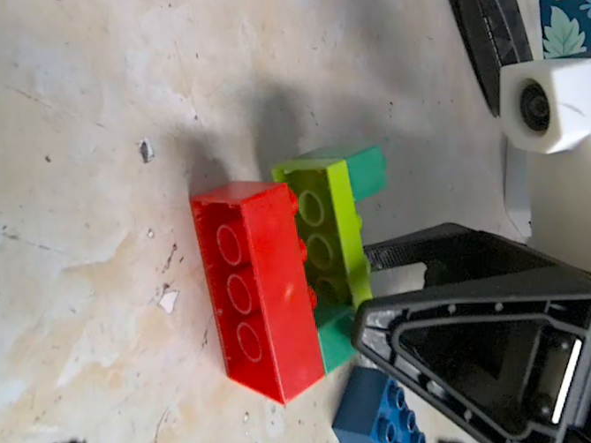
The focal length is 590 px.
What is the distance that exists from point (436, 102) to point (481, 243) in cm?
18.3

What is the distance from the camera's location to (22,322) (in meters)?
0.154

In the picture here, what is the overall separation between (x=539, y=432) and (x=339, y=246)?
8.3 centimetres

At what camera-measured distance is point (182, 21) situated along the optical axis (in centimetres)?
20.3

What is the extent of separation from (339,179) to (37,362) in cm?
10.9

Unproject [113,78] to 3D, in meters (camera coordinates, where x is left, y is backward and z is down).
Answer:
(0.057, -0.178, -0.042)

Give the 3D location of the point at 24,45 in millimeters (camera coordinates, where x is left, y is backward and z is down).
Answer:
(74, -153, -45)

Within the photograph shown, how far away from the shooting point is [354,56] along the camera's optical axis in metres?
0.310

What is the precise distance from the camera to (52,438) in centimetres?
16.2

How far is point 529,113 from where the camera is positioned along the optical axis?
215mm

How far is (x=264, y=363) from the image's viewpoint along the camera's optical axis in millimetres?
196

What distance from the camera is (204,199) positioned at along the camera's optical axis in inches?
7.87

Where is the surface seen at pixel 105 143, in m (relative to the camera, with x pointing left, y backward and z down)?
(0.058, -0.176, -0.023)

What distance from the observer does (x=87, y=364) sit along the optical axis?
0.559 ft

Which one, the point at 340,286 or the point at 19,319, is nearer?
the point at 19,319

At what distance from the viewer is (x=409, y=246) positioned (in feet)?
0.787

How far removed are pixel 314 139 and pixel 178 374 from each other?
0.391ft

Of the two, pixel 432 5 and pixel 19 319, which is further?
pixel 432 5

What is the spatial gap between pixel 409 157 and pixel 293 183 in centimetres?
16.4

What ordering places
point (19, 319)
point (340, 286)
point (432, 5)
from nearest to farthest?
point (19, 319), point (340, 286), point (432, 5)

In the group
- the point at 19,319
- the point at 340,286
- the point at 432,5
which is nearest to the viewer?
the point at 19,319

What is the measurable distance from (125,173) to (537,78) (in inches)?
5.54
